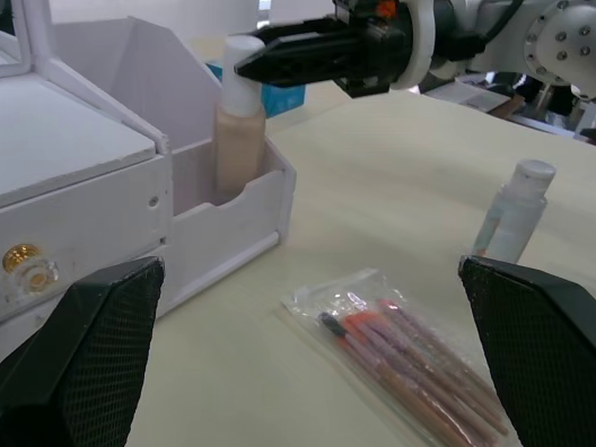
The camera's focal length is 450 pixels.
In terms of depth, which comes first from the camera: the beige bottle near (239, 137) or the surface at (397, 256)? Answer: The beige bottle near (239, 137)
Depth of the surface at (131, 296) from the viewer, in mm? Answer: 80 millimetres
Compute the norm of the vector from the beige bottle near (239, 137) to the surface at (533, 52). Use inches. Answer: 7.7 inches
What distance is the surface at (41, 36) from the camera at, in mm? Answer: 245 millimetres
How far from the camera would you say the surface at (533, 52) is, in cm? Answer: 29.1 centimetres
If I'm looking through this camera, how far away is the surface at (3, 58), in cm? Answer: 24.9 centimetres
